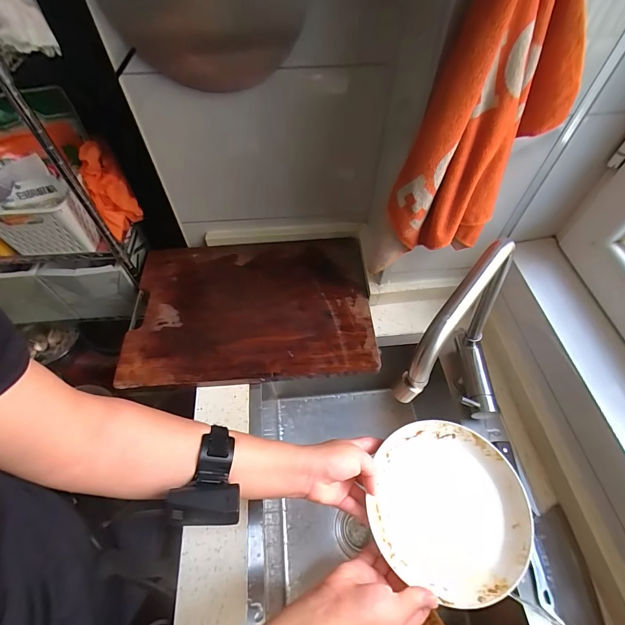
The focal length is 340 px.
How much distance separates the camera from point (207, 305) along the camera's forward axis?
2.286 ft

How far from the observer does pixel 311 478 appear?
1.311 feet

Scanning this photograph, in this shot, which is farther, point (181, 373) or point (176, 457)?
point (181, 373)

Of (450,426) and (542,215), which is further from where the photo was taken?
(542,215)

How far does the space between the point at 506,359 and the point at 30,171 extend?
956 mm

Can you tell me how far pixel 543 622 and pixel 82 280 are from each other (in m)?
1.042

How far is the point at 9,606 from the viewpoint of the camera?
0.823ft

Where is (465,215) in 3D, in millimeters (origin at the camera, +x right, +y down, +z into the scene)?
(218, -137, 484)

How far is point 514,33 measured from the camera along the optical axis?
1.099ft

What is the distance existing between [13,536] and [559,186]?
2.599ft

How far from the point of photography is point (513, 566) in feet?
1.313

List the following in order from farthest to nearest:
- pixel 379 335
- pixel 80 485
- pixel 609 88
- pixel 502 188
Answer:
1. pixel 379 335
2. pixel 502 188
3. pixel 609 88
4. pixel 80 485

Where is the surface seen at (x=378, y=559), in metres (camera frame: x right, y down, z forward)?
(0.082, 0.308, 0.424)

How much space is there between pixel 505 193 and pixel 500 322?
0.234 m

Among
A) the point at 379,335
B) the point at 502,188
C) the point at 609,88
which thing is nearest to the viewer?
the point at 609,88

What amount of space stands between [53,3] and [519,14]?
57.8 centimetres

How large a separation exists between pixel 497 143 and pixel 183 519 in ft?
1.761

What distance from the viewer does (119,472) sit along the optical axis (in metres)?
0.334

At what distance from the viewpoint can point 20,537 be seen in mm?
268

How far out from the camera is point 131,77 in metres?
0.526

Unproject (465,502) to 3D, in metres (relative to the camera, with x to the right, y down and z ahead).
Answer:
(0.203, 0.251, 0.451)

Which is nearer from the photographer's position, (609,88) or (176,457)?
(176,457)

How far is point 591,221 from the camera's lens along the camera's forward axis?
1.789ft
